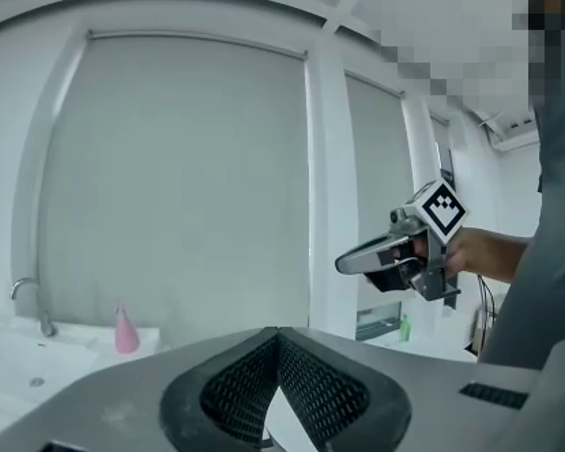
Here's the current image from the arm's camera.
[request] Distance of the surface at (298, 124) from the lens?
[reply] approximately 1232 millimeters
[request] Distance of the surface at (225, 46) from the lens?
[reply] approximately 1096 millimeters
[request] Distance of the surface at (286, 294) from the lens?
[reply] approximately 1129 millimeters
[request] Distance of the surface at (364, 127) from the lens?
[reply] approximately 1408 millimeters
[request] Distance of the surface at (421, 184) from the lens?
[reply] approximately 1499 millimeters
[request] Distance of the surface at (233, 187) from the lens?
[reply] approximately 1065 millimeters
